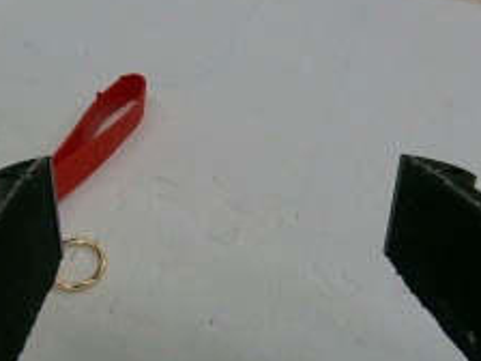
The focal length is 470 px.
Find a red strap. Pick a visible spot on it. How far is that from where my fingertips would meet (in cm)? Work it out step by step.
Where the fingertips would meet: at (223, 237), depth ~ 11.2 cm
Red strap: at (86, 149), depth ~ 20.7 cm
Ahead = object depth - fingertip depth = 20.7 - 11.2 = 9.5 cm
Right of the fingertips ~ -5.3 cm
Down from the fingertips ~ -3.3 cm
Total distance = sqrt(ahead**2 + right**2 + down**2) = sqrt(9.5**2 + (-5.3)**2 + (-3.3)**2) = 11.4 cm
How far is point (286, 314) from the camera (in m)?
0.174
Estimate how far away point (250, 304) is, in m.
0.177
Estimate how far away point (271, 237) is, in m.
0.197
